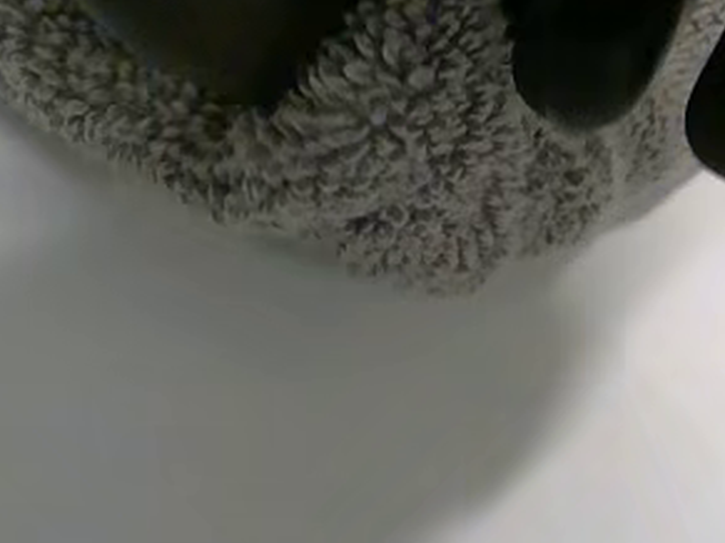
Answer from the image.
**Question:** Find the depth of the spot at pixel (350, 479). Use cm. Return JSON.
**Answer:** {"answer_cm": 14.8}

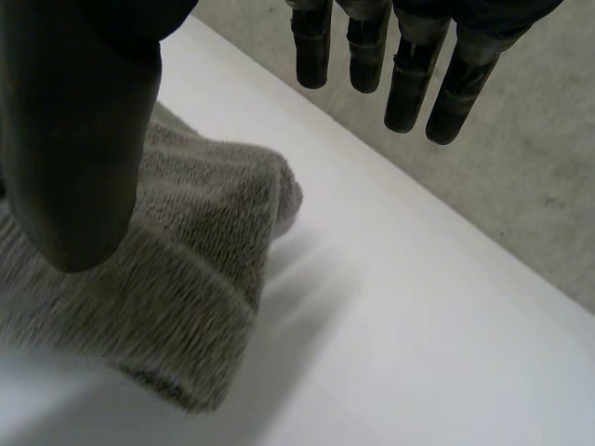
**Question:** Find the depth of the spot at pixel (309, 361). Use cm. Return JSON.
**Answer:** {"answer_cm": 22.7}

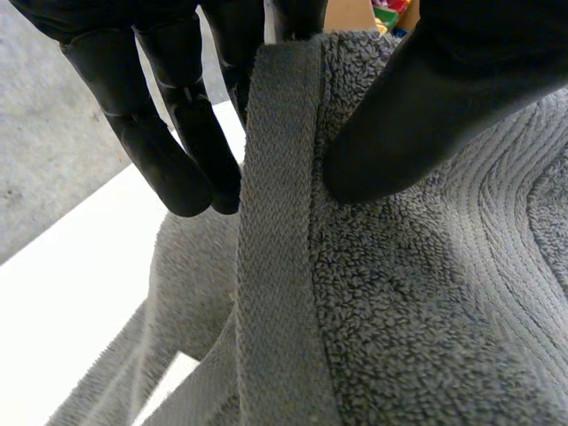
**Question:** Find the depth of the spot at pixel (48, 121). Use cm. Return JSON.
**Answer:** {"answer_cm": 58.5}

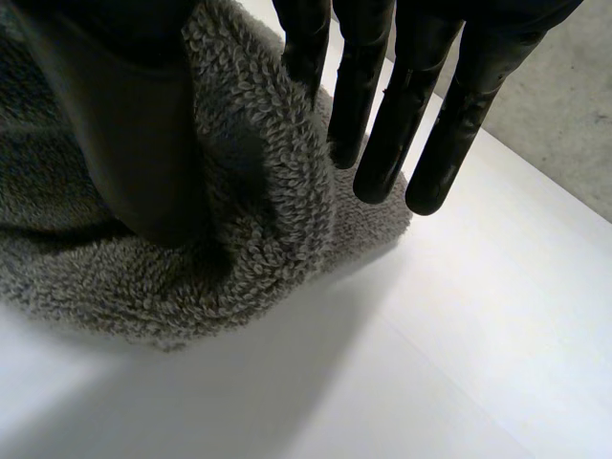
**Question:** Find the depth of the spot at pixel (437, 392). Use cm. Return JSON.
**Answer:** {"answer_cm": 21.4}

